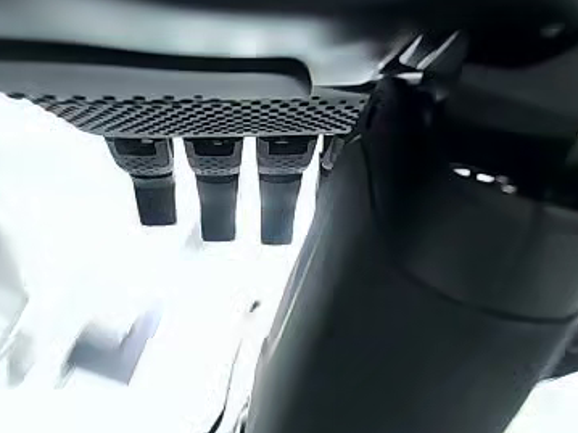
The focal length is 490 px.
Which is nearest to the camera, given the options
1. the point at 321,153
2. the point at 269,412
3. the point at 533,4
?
the point at 533,4

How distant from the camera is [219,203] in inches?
7.66

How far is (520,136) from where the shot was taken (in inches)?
2.28

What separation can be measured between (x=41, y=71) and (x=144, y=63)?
0.048 feet

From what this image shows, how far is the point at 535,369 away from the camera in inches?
2.69

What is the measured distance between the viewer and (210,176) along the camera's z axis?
0.178 meters

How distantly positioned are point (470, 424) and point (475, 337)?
0.016 m

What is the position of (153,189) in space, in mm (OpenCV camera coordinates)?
(-50, -10, 175)

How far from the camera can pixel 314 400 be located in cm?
7.5

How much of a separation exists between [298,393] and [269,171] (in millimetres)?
104

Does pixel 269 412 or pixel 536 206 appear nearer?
pixel 536 206

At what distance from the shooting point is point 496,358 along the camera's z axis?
6.6cm

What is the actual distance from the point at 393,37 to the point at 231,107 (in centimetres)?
4.2

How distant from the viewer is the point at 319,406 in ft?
0.247

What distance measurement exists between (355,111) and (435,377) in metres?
0.051

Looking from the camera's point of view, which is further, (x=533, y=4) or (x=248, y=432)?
(x=248, y=432)

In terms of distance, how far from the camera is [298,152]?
151 millimetres

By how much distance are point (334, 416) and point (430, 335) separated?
22 mm

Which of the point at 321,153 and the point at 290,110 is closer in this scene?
the point at 290,110

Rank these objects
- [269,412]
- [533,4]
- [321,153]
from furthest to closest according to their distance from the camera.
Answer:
[321,153], [269,412], [533,4]

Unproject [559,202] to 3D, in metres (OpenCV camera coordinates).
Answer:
(0.030, -0.002, 0.056)

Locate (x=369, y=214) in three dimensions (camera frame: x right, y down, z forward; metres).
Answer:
(0.010, 0.000, 0.063)

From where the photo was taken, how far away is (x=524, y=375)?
6.9 centimetres
